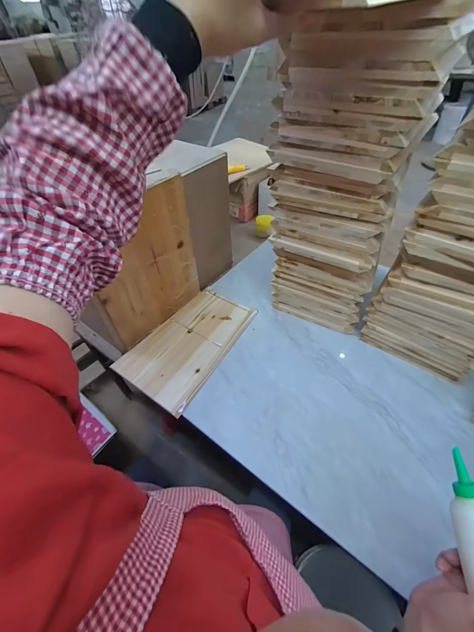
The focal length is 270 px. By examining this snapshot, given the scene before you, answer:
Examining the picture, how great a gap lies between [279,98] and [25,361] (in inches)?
20.96

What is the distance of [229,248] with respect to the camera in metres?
0.943

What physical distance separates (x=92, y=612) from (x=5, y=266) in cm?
19.5

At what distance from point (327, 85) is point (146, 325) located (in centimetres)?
64.4

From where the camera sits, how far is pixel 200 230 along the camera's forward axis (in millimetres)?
799

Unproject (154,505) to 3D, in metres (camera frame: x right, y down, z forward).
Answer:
(-0.068, 0.157, 0.225)

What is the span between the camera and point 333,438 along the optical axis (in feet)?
1.856

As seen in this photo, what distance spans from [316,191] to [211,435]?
54.0 cm

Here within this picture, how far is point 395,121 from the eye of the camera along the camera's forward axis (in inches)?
15.46

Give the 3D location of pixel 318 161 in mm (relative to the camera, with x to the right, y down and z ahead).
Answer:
(147, -278, 489)

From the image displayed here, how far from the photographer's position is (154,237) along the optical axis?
2.099 ft

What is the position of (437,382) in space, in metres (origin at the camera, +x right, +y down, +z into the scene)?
(0.484, 0.160, 0.658)

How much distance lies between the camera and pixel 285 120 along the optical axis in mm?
480

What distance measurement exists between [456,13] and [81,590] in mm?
574

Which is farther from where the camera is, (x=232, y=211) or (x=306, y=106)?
(x=232, y=211)

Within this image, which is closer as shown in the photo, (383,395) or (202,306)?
(383,395)

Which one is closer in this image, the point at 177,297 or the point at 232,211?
the point at 177,297

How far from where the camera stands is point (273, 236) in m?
0.652

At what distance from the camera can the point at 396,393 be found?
0.635m

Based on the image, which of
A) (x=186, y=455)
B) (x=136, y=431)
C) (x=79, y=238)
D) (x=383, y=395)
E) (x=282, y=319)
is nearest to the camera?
(x=79, y=238)

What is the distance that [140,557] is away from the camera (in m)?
0.166

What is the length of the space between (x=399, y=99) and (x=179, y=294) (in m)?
0.631

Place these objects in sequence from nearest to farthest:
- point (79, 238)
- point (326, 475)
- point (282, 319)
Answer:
point (79, 238) < point (326, 475) < point (282, 319)
